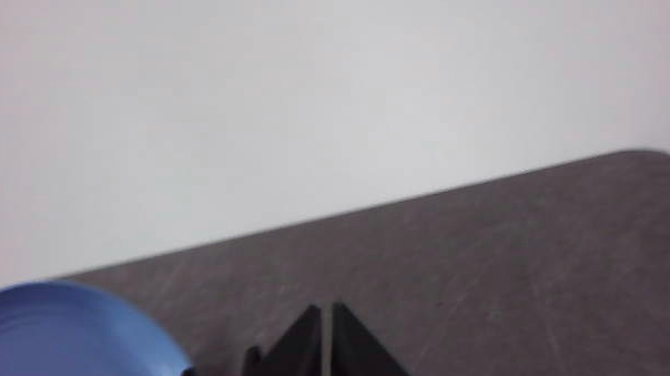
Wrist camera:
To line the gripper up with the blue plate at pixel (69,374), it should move 19 cm to the left and 18 cm down.
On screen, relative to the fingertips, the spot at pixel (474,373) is lower.
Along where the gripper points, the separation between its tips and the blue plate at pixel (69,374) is 19 cm.
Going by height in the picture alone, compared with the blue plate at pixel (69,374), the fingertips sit higher.
